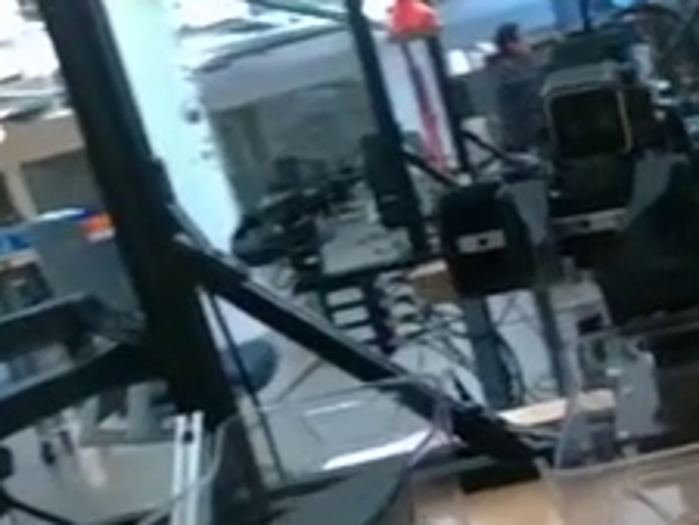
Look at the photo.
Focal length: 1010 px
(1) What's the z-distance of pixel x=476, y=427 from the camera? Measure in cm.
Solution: Around 73.8 centimeters.
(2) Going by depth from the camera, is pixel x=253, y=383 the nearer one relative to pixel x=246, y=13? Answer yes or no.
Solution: yes
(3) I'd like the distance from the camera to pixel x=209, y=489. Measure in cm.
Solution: 76.7 centimeters, roughly.
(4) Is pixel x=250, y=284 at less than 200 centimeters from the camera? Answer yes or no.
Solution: yes
